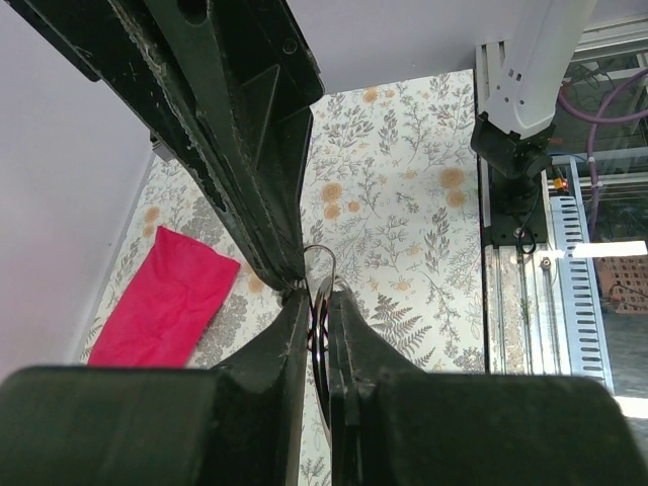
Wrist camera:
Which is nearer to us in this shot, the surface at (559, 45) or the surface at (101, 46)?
Out of the surface at (559, 45) and the surface at (101, 46), closest to the camera is the surface at (101, 46).
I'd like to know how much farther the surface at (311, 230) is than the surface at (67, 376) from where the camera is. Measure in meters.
The camera's distance to the surface at (311, 230) is greater than its distance to the surface at (67, 376) by 0.640 meters.
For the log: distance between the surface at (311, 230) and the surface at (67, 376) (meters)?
As the crow flies, the surface at (311, 230) to the surface at (67, 376) is 0.642 meters.
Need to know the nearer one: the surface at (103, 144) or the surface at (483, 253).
When the surface at (103, 144) and the surface at (483, 253) are compared by distance to the camera, the closer is the surface at (483, 253).
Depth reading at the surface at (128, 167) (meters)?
The depth at the surface at (128, 167) is 0.884 meters.
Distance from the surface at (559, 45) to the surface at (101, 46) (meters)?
The distance of the surface at (101, 46) from the surface at (559, 45) is about 0.406 meters.
